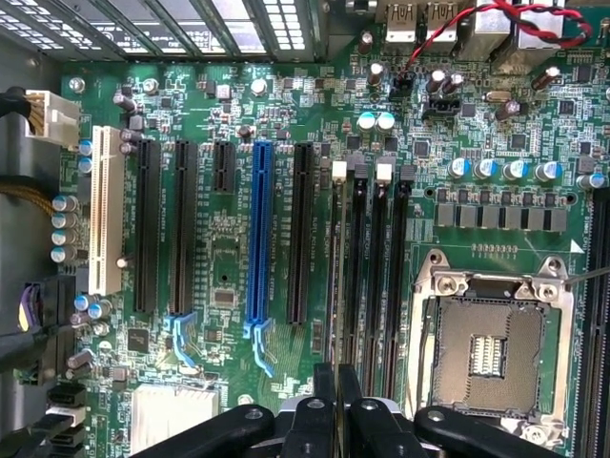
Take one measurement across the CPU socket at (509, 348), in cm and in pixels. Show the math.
Real size: about 7.8 cm
Endpoints: (408, 340), (570, 353)
Size in pixels = sqrt((570 - 408)^2 + (353 - 340)^2) = 163 px
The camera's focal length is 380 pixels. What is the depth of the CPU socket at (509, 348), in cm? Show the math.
Distance from the camera = focal length * real size / size in pixels = 380 * 7.8 / 163 = 18.2 cm
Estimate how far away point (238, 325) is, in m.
0.20
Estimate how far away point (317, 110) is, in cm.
19.1
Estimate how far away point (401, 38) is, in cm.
17.0
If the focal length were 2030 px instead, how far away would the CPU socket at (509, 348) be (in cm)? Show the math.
Distance from the camera = focal length * real size / size in pixels = 2030 * 7.8 / 163 = 97.1 cm
